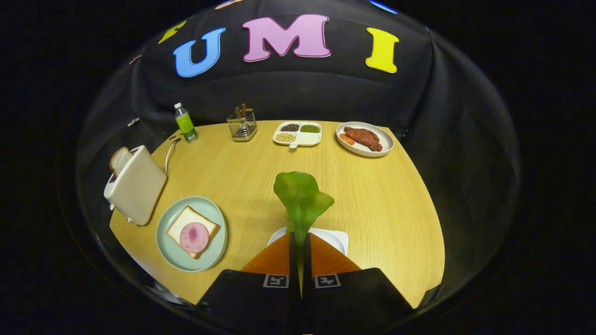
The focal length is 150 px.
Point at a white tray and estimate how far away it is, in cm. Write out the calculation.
Pixel: (307, 138)
Endpoints: (273, 134), (321, 134)
Size in pixels = 321 − 273 = 48 px
Real size ≈ 16.8 cm
Depth = focal length × real size / size in pixels = 150 × 16.8 / 48 = 52.5 cm
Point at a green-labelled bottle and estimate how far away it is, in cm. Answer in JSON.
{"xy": [183, 117], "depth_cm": 45.1}
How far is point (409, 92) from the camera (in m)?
0.50
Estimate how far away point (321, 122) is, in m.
0.60
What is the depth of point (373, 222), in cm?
28.1
